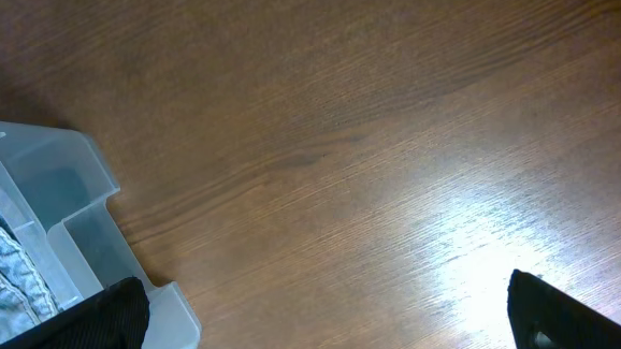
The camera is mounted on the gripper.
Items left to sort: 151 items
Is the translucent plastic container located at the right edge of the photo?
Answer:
No, at the left edge.
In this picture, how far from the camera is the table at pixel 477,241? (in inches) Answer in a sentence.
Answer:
The table at pixel 477,241 appears at a camera distance of 13.7 inches.
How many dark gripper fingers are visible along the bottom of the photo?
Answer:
There are two dark gripper fingers visible.
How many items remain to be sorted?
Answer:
151 items.
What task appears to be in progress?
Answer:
Possibly approaching or handling a plastic container.
